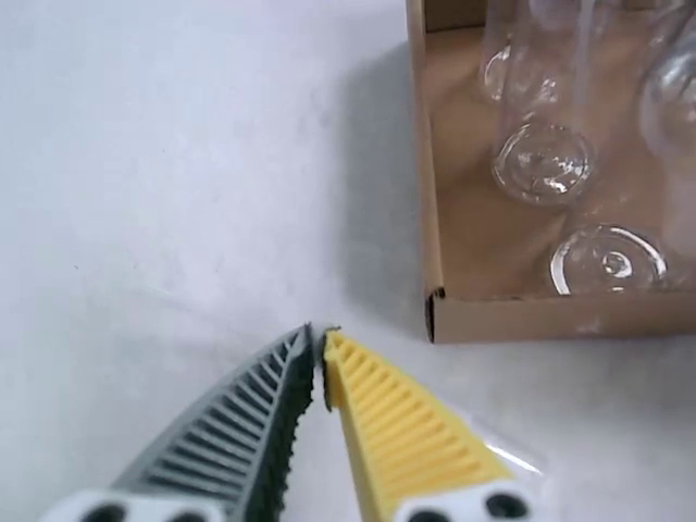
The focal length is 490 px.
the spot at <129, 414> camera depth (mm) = 182
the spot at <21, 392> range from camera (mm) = 193
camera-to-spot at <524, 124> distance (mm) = 201
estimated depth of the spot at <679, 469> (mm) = 145
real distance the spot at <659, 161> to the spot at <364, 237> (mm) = 115
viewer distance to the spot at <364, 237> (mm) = 196
